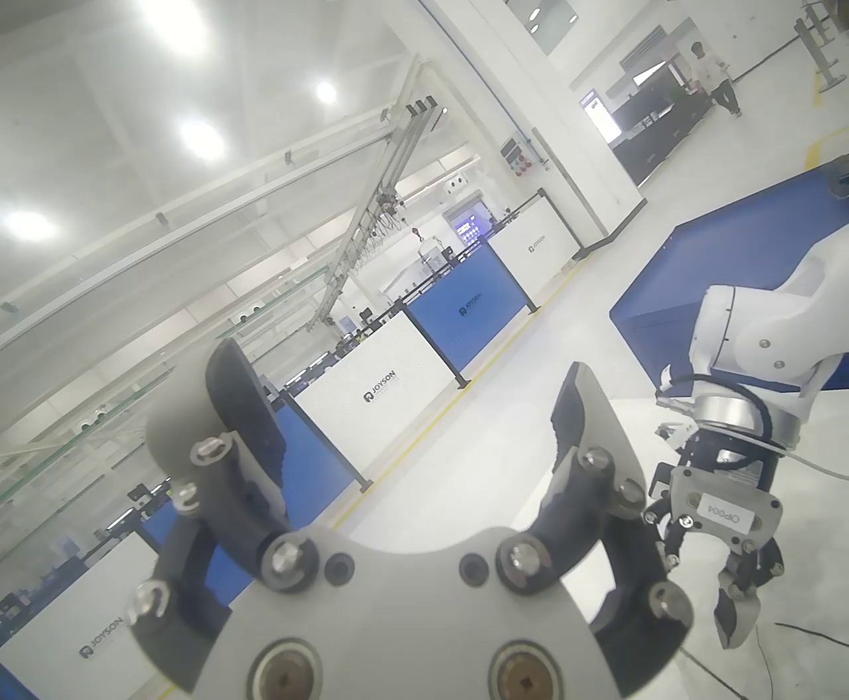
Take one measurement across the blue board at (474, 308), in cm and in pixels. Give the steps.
True size ≈ 77.8 cm
Edge pixels: (446, 275), (495, 334)
Size in the image = √((495 - 446)² + (334 - 275)²) = 77 px
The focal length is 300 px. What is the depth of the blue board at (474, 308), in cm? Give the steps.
Depth = focal length × true size / size in the image = 300 × 77.8 / 77 = 303.1 cm
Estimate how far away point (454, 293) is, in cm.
295.2
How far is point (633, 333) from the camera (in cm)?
60.2
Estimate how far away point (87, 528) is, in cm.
285.1
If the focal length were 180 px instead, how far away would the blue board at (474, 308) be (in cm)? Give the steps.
Depth = focal length × true size / size in the image = 180 × 77.8 / 77 = 181.9 cm
